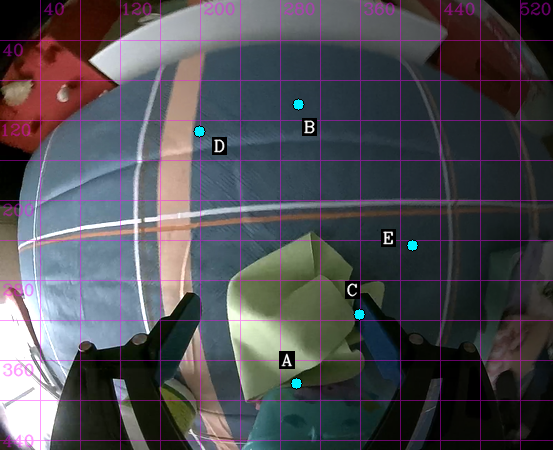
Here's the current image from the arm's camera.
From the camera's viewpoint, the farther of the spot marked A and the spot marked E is the spot marked E.
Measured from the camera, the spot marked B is 123 mm away.
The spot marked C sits 100 mm from the camera.
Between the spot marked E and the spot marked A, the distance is 112 mm.
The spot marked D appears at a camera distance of 125 mm.
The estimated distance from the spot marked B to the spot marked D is 70 mm.
